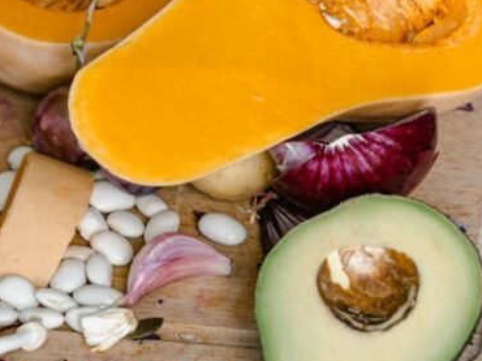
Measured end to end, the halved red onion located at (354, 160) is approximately 2.6 in.
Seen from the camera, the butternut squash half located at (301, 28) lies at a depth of 41.7 in.
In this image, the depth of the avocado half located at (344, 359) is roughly 37.2 in.
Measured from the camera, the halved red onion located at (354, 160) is 40.8 in away.
